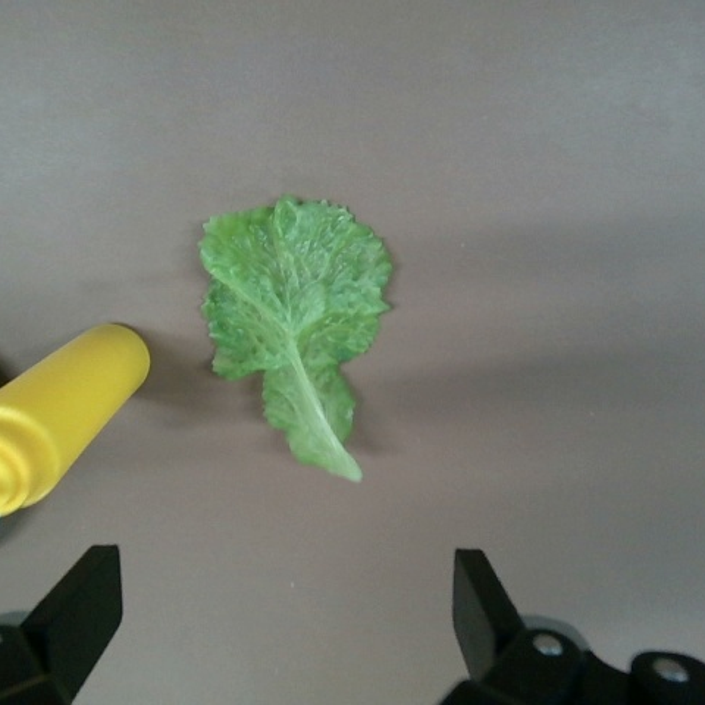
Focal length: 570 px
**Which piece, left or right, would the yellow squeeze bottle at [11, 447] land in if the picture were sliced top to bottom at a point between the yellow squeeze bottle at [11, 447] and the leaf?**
Left.

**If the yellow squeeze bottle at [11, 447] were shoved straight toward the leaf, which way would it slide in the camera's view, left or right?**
Right.

